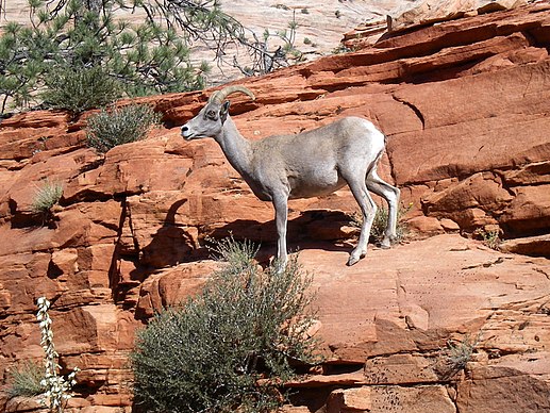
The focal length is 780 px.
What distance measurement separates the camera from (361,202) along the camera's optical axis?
367 inches

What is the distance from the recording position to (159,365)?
8.00 m

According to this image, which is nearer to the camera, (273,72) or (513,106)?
(513,106)

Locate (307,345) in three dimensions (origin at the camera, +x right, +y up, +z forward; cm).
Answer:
(32, -136, 770)

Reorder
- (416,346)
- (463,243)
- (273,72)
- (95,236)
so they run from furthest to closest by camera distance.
(273,72), (95,236), (463,243), (416,346)

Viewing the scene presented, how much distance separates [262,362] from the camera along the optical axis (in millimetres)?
8072

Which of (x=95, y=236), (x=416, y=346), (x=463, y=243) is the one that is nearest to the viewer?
(x=416, y=346)

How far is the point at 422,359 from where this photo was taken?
288 inches

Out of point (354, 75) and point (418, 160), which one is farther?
point (354, 75)

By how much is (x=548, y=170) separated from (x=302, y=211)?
3.28 metres

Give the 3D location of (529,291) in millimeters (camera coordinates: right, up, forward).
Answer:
(2553, -850, 7808)

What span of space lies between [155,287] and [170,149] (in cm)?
264

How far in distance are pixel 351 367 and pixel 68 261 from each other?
485 centimetres

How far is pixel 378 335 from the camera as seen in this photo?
24.9ft

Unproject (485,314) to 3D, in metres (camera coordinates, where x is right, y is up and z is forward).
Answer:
(2.02, -1.03, 7.46)

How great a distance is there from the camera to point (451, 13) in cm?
1236

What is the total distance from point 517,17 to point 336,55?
9.60 ft

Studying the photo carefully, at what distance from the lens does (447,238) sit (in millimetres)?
9490

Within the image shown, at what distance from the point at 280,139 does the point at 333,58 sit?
3.35m

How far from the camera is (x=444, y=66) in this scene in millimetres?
11642

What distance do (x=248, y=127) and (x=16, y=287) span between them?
13.2 ft

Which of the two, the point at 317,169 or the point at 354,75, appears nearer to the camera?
the point at 317,169

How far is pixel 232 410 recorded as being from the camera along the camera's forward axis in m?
7.70
